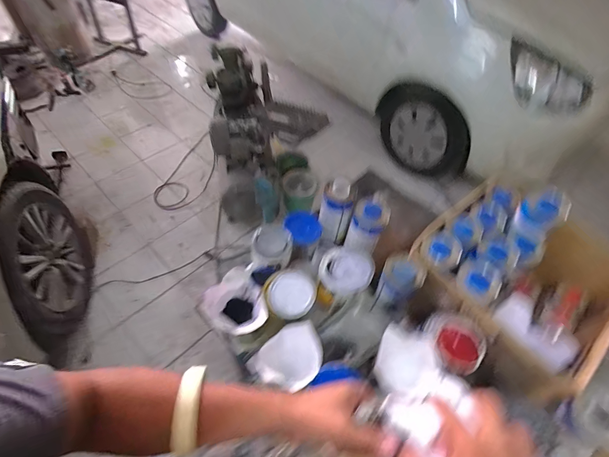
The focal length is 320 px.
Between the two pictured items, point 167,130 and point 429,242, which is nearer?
point 429,242

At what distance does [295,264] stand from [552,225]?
60.1cm

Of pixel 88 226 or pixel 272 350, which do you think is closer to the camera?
pixel 272 350

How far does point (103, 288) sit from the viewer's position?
1.635 metres

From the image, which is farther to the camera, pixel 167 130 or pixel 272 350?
pixel 167 130

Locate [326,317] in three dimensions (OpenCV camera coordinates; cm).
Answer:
(5.3, 21.4, 77.8)

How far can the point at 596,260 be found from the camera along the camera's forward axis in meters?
0.990

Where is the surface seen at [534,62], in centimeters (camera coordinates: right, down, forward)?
(112.8, -81.4, 159.2)

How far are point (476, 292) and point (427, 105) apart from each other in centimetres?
158.5

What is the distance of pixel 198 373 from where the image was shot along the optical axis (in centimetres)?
38.6

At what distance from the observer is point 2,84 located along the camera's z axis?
1393 millimetres

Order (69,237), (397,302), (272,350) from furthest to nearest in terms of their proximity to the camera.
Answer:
1. (69,237)
2. (397,302)
3. (272,350)

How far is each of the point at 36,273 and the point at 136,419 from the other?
1223 mm

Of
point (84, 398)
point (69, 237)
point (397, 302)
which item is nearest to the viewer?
point (84, 398)

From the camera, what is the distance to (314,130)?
1.087 meters

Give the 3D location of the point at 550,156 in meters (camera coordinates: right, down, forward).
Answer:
(1.424, -0.418, 1.881)

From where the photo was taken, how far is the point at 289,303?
67.3cm

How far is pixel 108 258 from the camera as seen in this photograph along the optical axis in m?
1.726

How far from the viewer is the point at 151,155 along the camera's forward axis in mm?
2312

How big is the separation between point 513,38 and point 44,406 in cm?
204.2

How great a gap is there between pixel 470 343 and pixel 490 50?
1.702 metres

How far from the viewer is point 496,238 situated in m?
0.752

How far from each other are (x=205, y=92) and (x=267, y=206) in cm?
190.3
